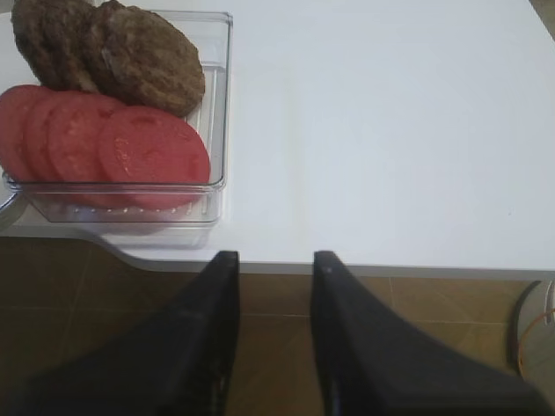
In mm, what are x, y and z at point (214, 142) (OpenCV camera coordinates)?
(-52, -53, 348)

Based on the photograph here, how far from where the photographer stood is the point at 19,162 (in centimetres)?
26.0

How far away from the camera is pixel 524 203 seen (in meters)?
0.336

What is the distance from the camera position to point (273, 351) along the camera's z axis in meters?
1.068

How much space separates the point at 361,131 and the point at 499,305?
968 millimetres

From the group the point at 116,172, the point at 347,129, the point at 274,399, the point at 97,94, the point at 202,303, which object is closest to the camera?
the point at 202,303

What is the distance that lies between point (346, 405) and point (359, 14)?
0.476 meters

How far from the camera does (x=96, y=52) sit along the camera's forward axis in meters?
0.305

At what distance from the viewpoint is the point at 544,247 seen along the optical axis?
31.5 cm

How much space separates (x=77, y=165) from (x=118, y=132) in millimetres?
38

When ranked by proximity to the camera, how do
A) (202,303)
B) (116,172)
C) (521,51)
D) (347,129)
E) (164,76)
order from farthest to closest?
(521,51)
(347,129)
(164,76)
(116,172)
(202,303)

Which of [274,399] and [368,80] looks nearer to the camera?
[368,80]

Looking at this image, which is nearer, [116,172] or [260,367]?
[116,172]

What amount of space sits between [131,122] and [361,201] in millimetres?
178

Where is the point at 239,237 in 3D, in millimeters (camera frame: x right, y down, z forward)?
(-27, 21, 303)

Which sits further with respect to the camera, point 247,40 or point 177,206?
point 247,40

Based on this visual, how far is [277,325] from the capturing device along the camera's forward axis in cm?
110.2

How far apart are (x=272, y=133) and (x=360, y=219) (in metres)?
0.107

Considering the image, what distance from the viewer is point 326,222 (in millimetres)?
315

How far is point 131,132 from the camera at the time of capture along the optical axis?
301 millimetres

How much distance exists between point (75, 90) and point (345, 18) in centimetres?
29.8

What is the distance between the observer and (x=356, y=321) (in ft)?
0.262

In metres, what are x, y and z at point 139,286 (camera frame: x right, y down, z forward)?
(-0.349, 0.197, 1.097)
